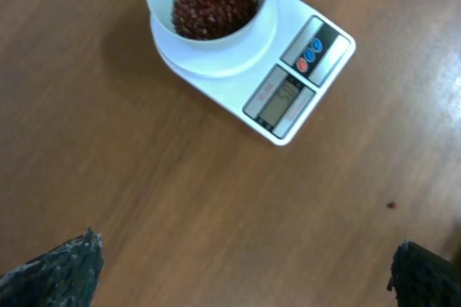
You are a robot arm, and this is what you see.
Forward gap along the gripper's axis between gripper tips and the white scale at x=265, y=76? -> 27.8 centimeters
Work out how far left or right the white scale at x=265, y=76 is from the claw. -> 1.5 centimeters to the right
